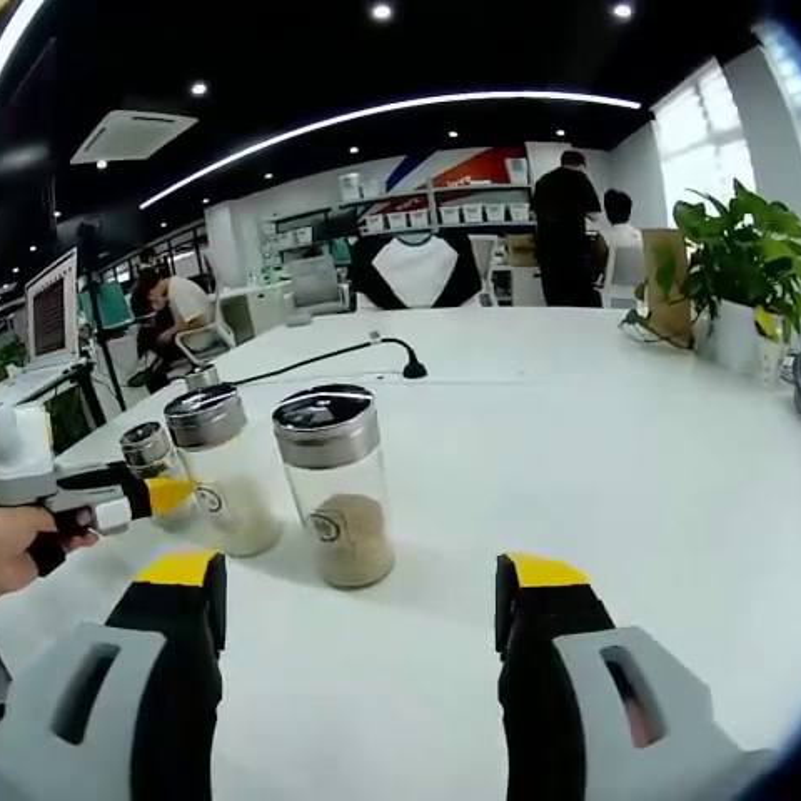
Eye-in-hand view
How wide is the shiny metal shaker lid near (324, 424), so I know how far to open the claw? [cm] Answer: 4.9 cm
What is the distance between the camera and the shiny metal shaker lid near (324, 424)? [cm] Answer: 15.9 cm
